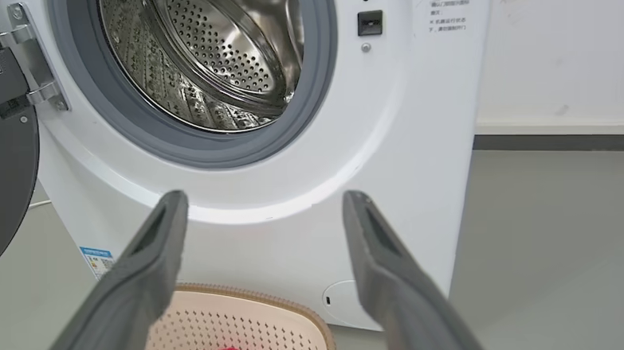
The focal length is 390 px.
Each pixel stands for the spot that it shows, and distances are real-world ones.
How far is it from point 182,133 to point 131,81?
10.7 centimetres

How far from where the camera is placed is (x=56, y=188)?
0.57m

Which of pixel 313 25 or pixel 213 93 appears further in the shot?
pixel 213 93

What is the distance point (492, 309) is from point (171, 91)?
26.46 inches

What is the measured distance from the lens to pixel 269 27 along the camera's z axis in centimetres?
77.3

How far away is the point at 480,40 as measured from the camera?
355 millimetres

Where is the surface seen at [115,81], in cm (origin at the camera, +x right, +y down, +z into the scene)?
(-27.1, -13.0, 51.0)

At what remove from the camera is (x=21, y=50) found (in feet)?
1.43

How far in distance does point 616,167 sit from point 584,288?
0.40 metres

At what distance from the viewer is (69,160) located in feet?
1.75

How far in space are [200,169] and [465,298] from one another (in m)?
0.49

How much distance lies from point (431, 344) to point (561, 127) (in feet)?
3.54

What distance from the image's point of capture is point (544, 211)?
2.819ft

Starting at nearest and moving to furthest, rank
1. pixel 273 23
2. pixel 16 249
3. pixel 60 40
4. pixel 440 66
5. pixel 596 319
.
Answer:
pixel 440 66, pixel 60 40, pixel 596 319, pixel 273 23, pixel 16 249

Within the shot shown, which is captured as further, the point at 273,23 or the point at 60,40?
the point at 273,23

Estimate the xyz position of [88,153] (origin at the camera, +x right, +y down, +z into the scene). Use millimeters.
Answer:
(-329, -33, 538)

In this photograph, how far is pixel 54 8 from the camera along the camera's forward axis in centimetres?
42.4

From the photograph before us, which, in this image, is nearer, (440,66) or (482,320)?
(440,66)

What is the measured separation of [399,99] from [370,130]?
52 mm

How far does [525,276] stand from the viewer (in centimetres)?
72.6

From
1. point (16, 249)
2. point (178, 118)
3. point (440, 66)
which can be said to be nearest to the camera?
point (440, 66)

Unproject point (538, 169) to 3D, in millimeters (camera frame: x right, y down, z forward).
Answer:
(514, -14, 979)

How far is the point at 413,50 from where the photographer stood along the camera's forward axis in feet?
1.21
